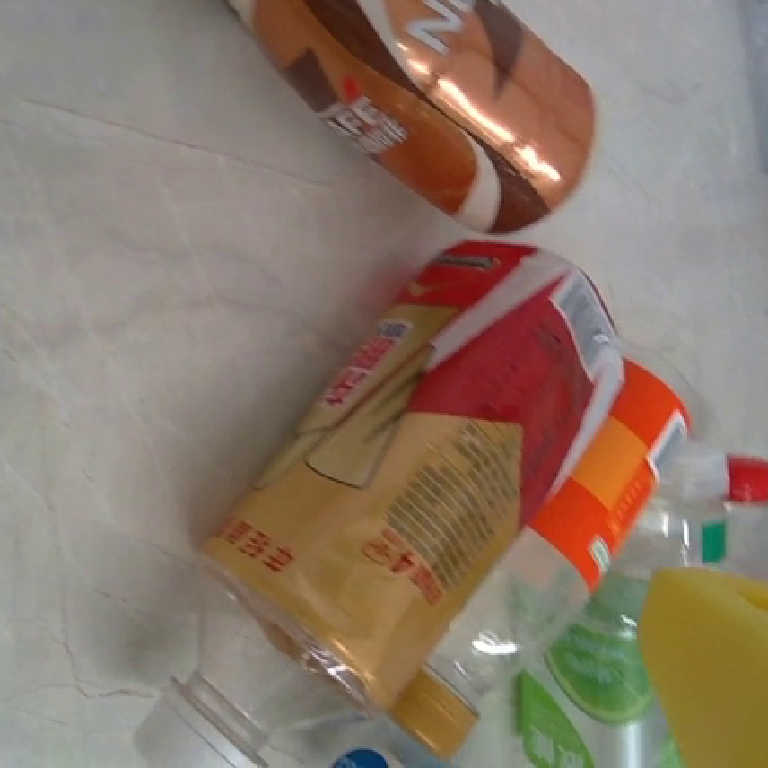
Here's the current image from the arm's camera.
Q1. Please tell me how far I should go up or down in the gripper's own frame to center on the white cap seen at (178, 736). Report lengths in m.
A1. down by 0.086 metres

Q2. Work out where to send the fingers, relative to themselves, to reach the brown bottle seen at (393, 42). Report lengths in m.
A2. right by 0.029 metres, then up by 0.062 metres, then forward by 0.130 metres

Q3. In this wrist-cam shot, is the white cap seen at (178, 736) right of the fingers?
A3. no

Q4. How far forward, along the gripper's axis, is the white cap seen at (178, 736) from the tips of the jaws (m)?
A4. 0.041 metres

